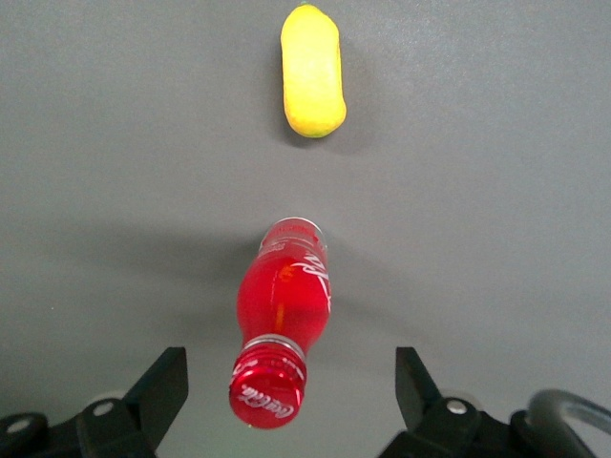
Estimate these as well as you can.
Pixel (480, 417) lies at roughly 9.3 centimeters from the camera.
From where the picture was taken, pixel (399, 201) is about 29.7 centimeters away.
From the camera's viewpoint, the farther of pixel (237, 263) and pixel (493, 443) is pixel (237, 263).
Of pixel (128, 61) and pixel (209, 382), the shallower in depth is pixel (128, 61).
The estimated depth of pixel (572, 156) from the camera is 29.1 centimeters.
